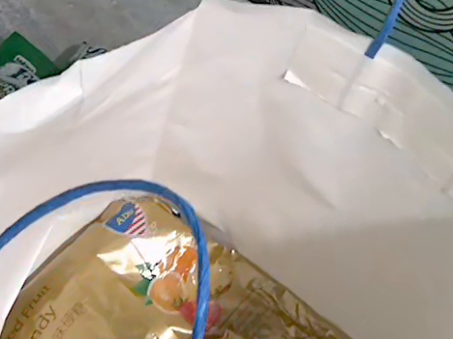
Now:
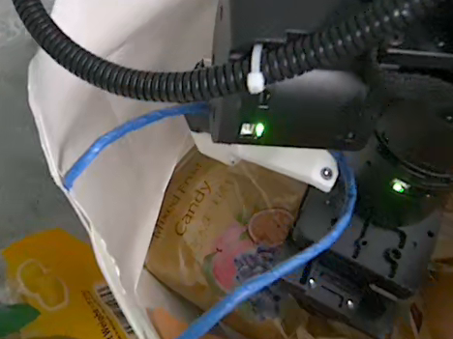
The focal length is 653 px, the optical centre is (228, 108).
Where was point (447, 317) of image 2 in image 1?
out of view
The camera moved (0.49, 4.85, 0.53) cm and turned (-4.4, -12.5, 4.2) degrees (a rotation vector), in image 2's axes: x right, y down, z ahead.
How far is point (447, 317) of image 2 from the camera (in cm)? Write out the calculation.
Match in image 1: out of view, so can't triangulate
Depth ≈ 39.4 cm
